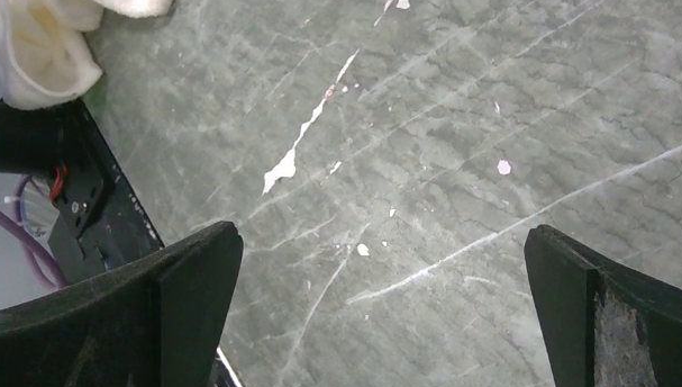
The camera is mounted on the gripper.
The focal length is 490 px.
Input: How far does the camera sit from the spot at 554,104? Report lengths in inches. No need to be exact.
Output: About 9 inches.
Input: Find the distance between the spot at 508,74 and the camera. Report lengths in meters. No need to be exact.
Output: About 0.23 meters.
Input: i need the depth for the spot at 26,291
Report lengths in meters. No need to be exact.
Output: About 0.54 meters.
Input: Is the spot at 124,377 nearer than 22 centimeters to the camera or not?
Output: Yes.
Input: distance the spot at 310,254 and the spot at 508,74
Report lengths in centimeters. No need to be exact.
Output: About 16 centimeters.
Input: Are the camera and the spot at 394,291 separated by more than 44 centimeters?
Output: No.
